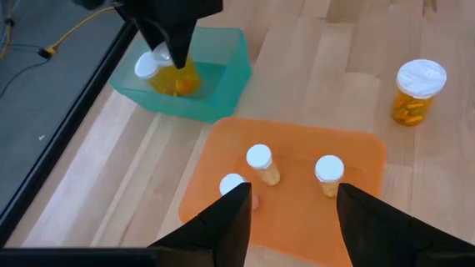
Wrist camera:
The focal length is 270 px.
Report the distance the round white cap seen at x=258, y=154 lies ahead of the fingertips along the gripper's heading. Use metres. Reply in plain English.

I'd say 0.168 metres.

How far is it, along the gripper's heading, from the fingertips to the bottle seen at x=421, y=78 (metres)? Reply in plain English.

Roughly 0.190 metres.

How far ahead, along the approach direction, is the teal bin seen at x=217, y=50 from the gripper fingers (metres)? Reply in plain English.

Estimated 0.357 metres.

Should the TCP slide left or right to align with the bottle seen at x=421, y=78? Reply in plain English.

Looks like right.

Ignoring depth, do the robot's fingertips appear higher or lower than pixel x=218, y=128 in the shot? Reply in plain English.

The robot's fingertips are lower in the shot.

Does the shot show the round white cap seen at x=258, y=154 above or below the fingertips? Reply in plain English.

In the shot, the round white cap seen at x=258, y=154 is above the fingertips.

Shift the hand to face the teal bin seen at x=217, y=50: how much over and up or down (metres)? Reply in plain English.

0.092 metres left and 0.063 metres up should do it.

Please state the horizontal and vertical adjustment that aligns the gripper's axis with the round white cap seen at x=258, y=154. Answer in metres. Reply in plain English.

Aligning the claw with the round white cap seen at x=258, y=154 in the gripper's own frame takes 0.021 metres left and 0.042 metres down.

